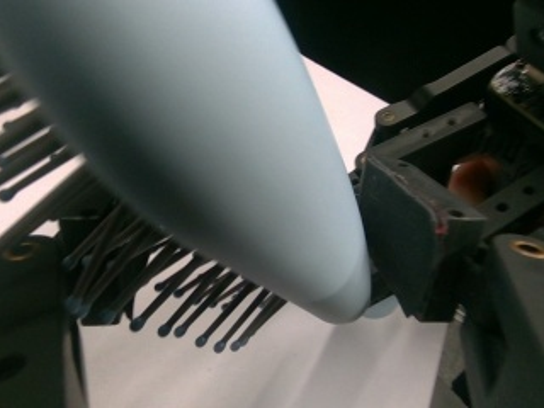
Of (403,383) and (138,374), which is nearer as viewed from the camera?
(138,374)

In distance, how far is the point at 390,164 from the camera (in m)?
0.127

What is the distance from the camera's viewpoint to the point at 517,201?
0.410 feet

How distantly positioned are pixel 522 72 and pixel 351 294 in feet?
0.338

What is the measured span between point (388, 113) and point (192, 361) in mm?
139

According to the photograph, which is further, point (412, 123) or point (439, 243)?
point (412, 123)

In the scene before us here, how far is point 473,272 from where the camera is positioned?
8.7cm

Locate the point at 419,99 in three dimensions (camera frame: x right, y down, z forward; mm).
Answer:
(58, -42, 153)

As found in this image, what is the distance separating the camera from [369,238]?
0.132 metres

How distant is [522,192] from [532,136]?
2.2 cm

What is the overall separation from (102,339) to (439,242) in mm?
144

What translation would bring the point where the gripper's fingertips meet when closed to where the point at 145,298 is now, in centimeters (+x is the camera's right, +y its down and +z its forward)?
(-5.9, 5.2, 7.3)

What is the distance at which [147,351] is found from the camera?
0.535 ft

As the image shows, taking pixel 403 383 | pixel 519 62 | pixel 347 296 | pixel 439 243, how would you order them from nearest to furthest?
pixel 439 243
pixel 347 296
pixel 519 62
pixel 403 383

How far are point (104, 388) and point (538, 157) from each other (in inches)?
7.29

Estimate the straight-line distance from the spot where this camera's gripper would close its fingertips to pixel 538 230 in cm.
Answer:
9.2

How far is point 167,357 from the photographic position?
165mm

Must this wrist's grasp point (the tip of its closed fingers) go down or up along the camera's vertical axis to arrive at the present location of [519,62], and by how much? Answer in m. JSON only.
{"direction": "up", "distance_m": 0.048}

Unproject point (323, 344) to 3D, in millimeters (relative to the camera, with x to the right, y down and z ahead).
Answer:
(28, 76, 204)

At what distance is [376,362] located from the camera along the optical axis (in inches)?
8.23

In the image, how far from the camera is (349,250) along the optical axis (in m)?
0.105

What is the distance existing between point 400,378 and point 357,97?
1.123ft

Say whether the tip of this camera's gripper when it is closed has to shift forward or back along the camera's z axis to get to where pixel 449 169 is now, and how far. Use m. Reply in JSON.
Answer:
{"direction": "forward", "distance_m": 0.052}

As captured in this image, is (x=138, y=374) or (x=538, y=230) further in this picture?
(x=138, y=374)

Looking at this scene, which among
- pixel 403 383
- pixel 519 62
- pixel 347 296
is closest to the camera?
pixel 347 296

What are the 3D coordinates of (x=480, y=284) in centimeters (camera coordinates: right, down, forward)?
(4.5, 1.8, 8.4)

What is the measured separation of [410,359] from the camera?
220 millimetres
